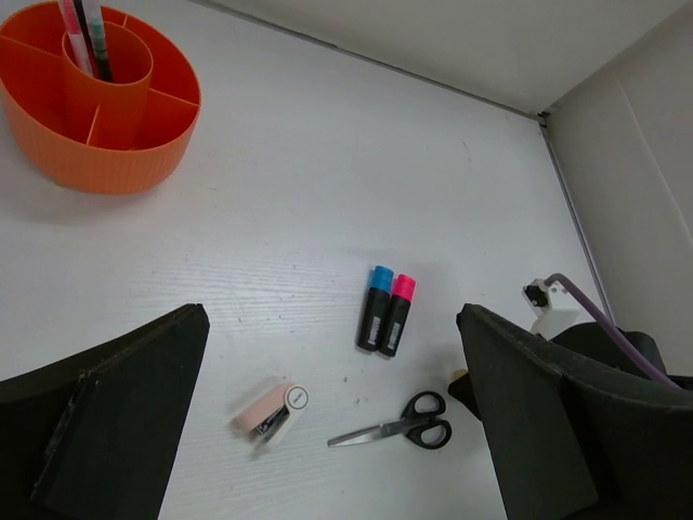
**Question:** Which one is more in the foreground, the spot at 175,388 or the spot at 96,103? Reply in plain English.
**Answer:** It looks like the spot at 175,388 is nearer.

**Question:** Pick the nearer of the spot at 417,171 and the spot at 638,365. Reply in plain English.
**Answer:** The spot at 638,365.

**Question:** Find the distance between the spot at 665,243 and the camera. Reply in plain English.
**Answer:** 29.7 in.

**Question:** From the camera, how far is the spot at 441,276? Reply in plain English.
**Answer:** Approximately 23.2 in.

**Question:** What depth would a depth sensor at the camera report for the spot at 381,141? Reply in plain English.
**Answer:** 24.7 in or so.

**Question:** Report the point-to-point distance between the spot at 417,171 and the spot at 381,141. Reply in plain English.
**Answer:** They're about 2.8 in apart.

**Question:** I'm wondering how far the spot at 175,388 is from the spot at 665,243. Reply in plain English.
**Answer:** It's about 34.9 in.

